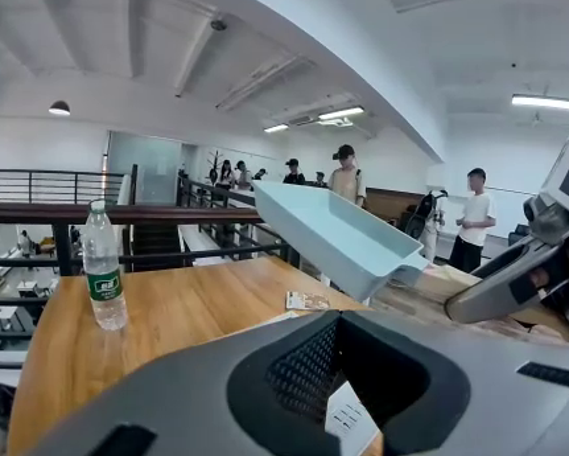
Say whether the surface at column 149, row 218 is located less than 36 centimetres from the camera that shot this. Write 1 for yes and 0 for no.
0
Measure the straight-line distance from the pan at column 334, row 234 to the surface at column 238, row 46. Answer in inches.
~167.7 inches
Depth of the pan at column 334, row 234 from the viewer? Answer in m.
~0.270 metres
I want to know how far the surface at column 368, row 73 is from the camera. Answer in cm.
~129.6 centimetres
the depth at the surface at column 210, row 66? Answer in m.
~3.630 metres
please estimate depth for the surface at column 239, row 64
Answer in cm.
~343.6 centimetres
